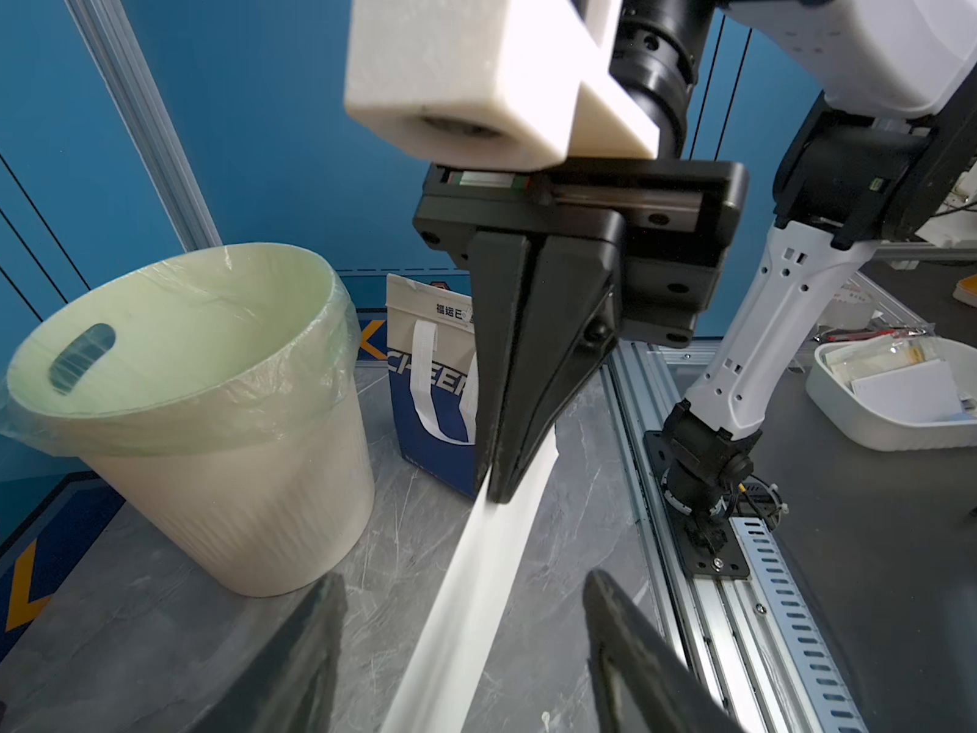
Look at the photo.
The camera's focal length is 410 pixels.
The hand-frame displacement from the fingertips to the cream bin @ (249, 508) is 20 cm left, 19 cm down and 21 cm forward.
